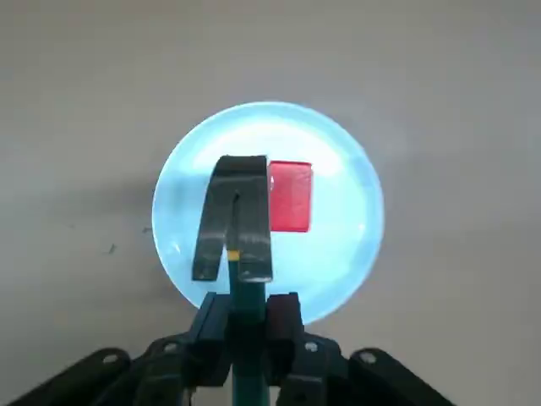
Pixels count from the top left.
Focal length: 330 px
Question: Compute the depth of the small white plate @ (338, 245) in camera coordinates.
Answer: I'd say 287 mm.

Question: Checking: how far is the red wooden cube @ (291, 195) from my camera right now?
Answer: 235 mm or so.

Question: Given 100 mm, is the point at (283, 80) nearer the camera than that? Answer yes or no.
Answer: No.

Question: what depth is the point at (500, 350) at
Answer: Estimated at 309 mm.

